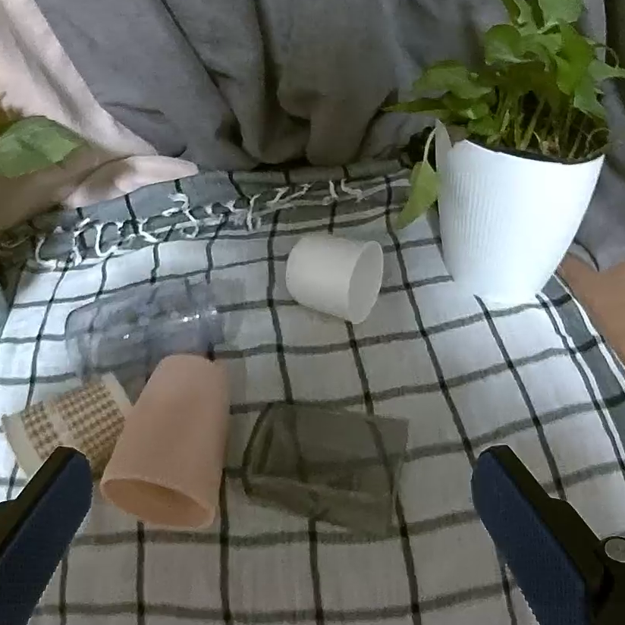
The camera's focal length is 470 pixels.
Is it false that the pink cup at (x=161, y=475) sits right of the photo's centre?

Yes.

To line the white cup at (x=334, y=277) up horizontally with the pink cup at (x=161, y=475) in the image, which way should it not slide, right or left?

Right.

